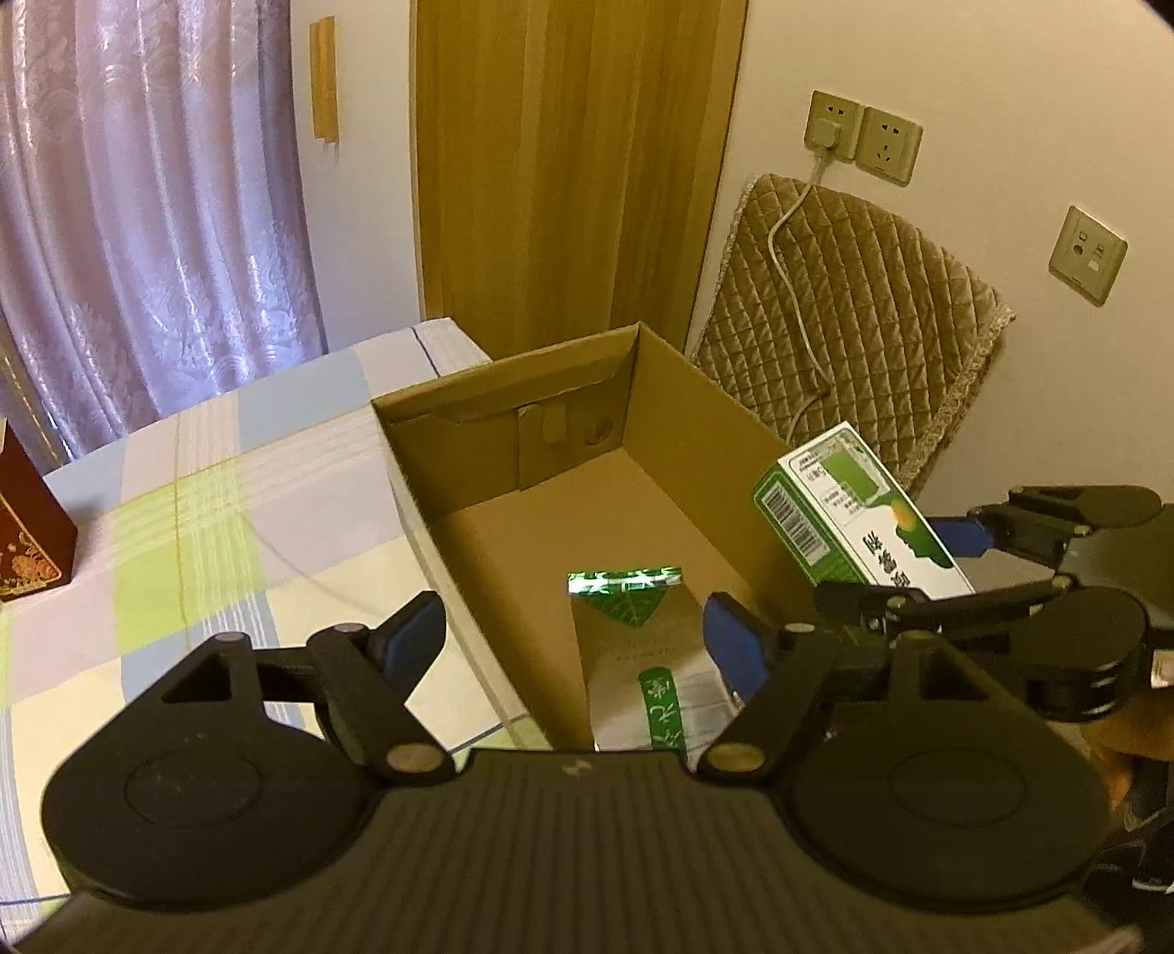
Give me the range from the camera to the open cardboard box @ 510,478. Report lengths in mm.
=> 435 mm, roughly.
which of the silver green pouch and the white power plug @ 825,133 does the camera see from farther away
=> It's the white power plug.
